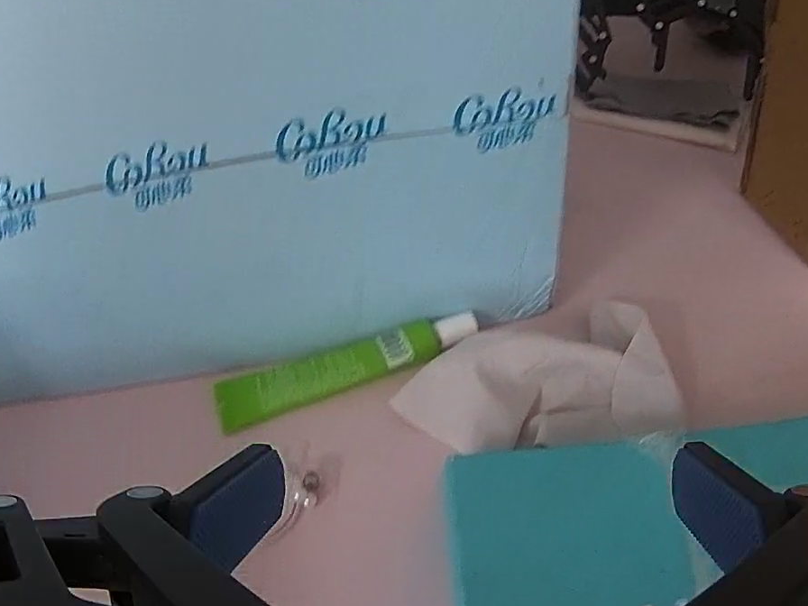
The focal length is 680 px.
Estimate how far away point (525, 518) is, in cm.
27.1
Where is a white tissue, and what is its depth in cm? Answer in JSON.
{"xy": [506, 390], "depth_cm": 34.5}
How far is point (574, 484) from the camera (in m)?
0.284
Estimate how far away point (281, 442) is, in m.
0.341
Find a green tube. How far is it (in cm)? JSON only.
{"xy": [265, 393], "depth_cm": 35.9}
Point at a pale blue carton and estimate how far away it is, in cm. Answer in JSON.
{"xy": [241, 113], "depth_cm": 28.7}
